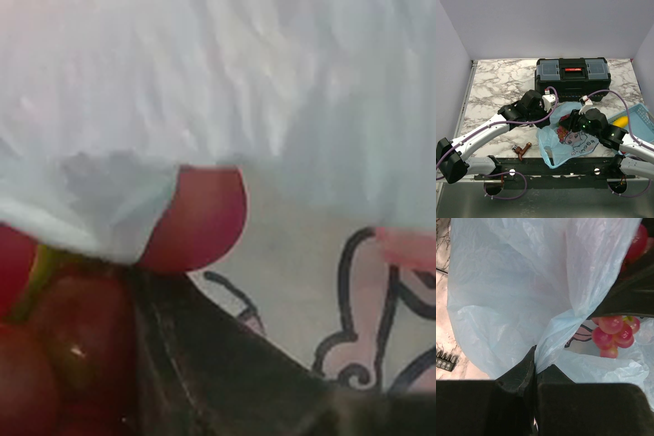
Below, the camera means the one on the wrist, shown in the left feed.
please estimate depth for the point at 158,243 From the viewpoint of this photo, the point at 158,243 is 117 millimetres away.
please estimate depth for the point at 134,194 From the viewpoint of this photo, the point at 134,194 is 112 millimetres away.
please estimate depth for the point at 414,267 From the viewpoint of this photo, the point at 414,267 is 293 millimetres away.
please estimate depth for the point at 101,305 From the viewpoint of this photo, the point at 101,305 is 116 millimetres away.
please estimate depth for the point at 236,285 From the viewpoint of this photo, the point at 236,285 is 319 millimetres away.
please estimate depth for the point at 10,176 From the viewpoint of this photo, the point at 10,176 is 106 millimetres away.
